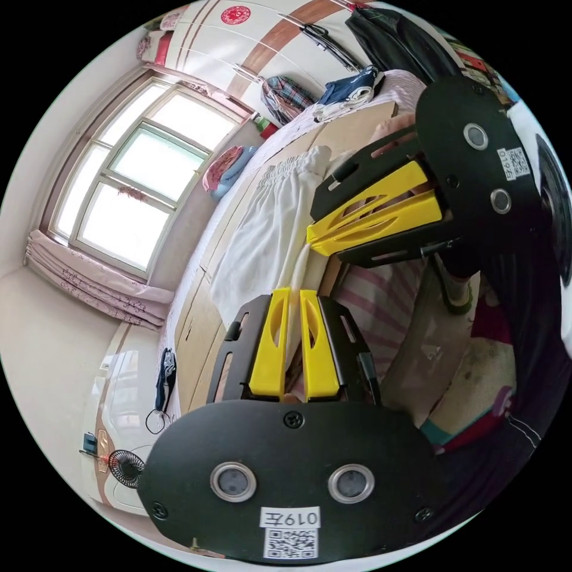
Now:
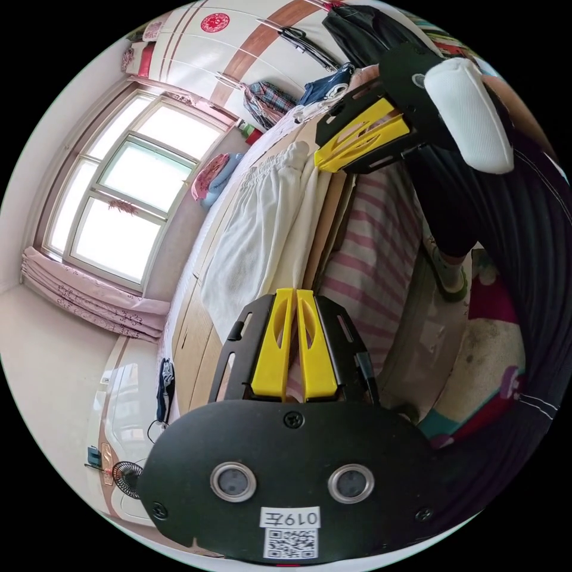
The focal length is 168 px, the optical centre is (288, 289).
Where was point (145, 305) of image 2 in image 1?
[149, 293]
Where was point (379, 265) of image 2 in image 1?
[394, 280]
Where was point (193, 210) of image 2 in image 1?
[203, 200]
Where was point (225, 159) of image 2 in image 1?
[239, 152]
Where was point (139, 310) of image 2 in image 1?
[143, 298]
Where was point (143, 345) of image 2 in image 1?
[145, 332]
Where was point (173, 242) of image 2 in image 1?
[181, 232]
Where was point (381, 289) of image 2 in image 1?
[392, 302]
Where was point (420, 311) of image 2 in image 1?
[424, 321]
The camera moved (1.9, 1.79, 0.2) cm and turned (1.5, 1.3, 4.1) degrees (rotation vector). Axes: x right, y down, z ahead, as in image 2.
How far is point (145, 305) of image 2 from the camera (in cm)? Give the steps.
Same point in image 1: (149, 293)
Lens distortion: too large to triangulate
Depth ≈ 173.9 cm
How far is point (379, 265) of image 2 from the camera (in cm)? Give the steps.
Same point in image 1: (394, 280)
Lens distortion: too large to triangulate
Depth ≈ 26.1 cm
